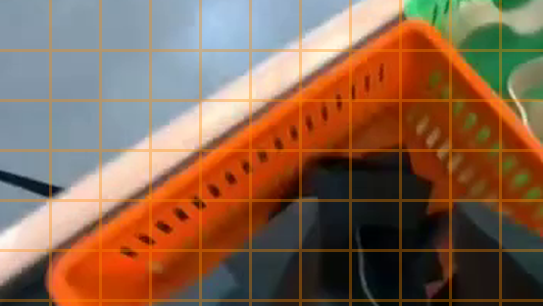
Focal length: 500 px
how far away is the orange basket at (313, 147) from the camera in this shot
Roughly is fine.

approximately 20 cm

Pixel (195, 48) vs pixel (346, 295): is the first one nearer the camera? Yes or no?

no

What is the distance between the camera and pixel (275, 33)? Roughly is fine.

approximately 122 cm

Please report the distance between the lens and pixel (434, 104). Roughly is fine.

approximately 19 cm

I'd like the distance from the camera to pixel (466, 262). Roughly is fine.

approximately 9 cm

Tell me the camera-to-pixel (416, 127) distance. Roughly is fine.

approximately 21 cm

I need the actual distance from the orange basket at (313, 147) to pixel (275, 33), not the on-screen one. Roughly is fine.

approximately 106 cm

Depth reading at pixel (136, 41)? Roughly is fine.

approximately 124 cm

